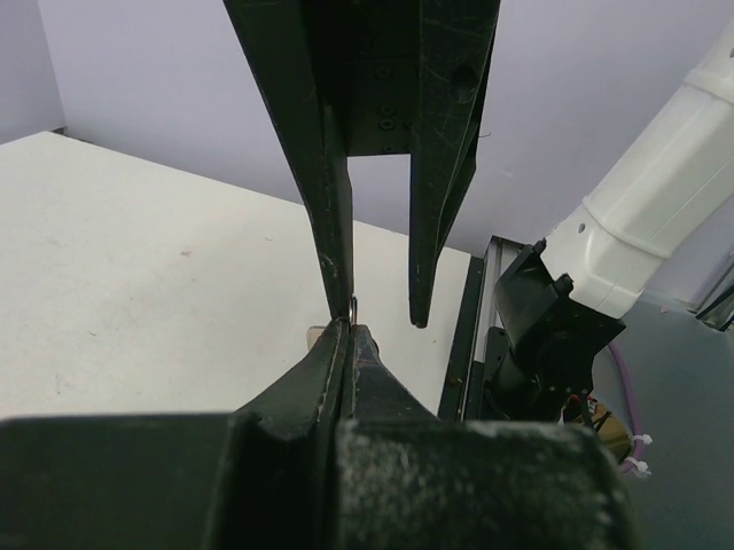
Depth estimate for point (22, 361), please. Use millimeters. ~368 millimeters.
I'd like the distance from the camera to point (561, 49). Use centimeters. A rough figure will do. ~50 centimeters.
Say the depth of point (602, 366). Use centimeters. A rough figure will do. ~48 centimeters.
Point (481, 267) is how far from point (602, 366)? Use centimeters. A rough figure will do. ~19 centimeters.
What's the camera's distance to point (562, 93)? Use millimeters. ~527 millimeters.
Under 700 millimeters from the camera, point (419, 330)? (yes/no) Yes.
